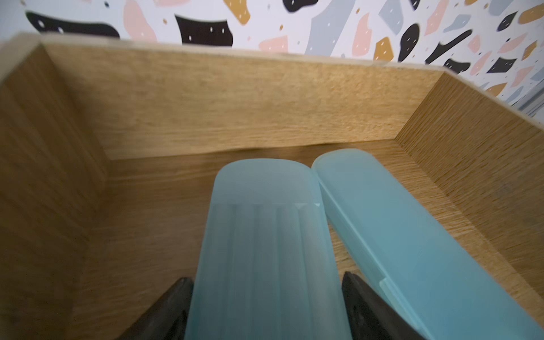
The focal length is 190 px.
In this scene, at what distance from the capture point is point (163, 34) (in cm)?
18.7

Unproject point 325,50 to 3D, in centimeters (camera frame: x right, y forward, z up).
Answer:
(7.2, 24.1, 14.9)

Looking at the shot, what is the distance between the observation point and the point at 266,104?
0.498ft

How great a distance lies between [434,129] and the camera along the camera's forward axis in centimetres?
19.2

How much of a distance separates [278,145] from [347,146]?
83 millimetres

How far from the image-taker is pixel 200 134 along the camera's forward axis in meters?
0.156

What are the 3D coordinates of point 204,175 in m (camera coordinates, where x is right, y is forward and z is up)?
(-0.053, 0.158, 0.001)

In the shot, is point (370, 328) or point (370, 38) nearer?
point (370, 328)

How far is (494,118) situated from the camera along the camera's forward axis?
5.96 inches

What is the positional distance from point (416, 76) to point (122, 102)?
23.9cm

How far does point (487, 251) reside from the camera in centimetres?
16.0

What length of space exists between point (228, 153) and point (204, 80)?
2.52 inches

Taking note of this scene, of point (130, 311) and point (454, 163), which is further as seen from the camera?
point (454, 163)

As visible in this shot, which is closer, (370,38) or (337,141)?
(337,141)

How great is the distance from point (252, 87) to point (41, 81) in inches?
4.41

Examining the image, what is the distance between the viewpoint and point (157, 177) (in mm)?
149

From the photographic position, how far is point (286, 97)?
152 millimetres
